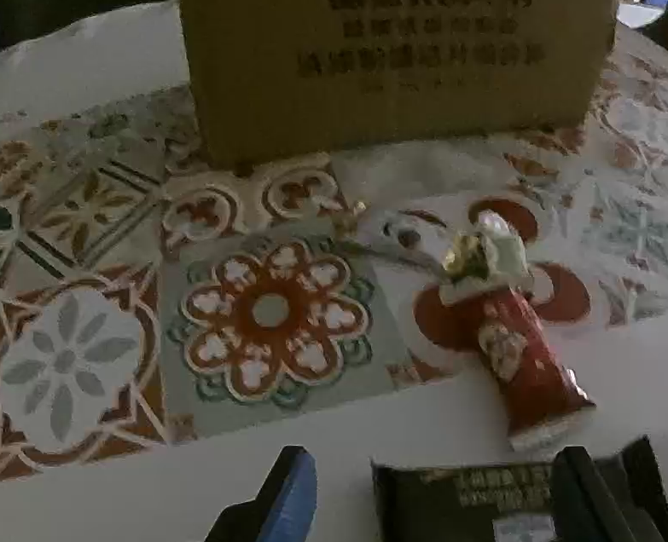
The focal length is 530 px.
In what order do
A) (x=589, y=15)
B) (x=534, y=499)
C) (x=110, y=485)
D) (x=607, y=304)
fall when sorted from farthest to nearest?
(x=589, y=15)
(x=607, y=304)
(x=110, y=485)
(x=534, y=499)

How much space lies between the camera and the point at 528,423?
15.3 centimetres

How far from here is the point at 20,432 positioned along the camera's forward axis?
0.564 ft

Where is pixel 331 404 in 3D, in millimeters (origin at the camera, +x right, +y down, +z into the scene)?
(-1, 45, 174)

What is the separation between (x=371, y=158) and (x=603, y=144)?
0.145 meters

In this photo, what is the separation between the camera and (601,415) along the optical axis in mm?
161

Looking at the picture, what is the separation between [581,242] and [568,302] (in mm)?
42

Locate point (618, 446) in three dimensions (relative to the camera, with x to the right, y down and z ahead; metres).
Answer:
(0.095, 0.059, 0.151)

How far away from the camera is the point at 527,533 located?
0.416 ft

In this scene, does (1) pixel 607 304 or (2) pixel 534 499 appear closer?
(2) pixel 534 499

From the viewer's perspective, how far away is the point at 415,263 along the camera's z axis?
217 mm

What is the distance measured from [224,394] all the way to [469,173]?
0.166m

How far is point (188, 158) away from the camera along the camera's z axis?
288 millimetres

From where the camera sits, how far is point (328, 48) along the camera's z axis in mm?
234

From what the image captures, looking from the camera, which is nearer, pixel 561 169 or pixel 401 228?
pixel 401 228

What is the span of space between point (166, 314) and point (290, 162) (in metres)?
0.111

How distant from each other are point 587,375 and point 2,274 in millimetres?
277

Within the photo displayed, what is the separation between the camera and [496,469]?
0.467 feet

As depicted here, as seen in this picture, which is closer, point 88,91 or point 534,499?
point 534,499

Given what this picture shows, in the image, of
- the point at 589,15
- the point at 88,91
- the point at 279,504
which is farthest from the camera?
the point at 88,91

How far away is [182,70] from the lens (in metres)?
0.385

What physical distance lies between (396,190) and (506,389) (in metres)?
0.125

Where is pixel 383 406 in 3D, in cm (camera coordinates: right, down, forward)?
(1.6, 4.5, 17.2)
